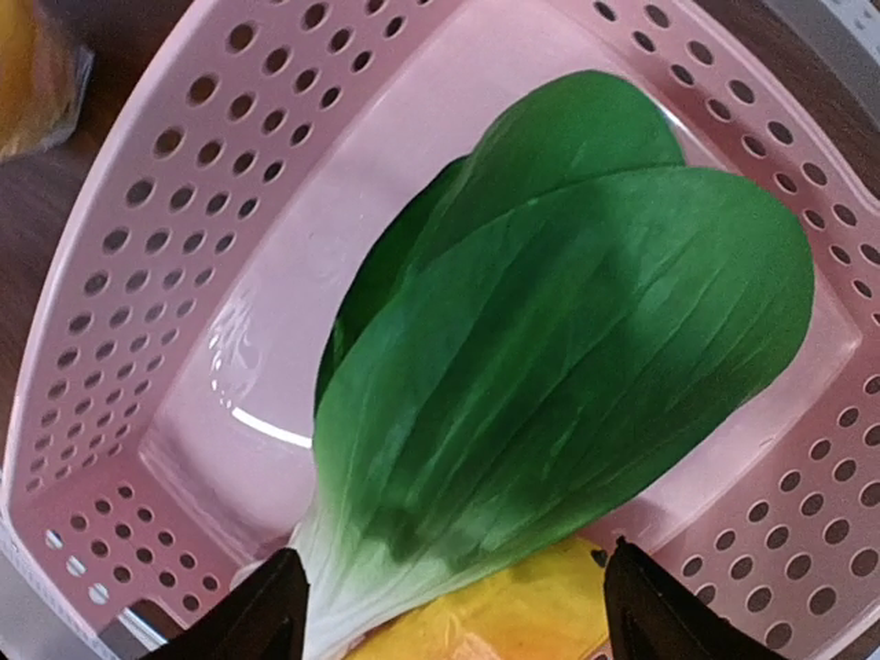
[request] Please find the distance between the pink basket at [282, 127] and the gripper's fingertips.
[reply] ~12.8 cm
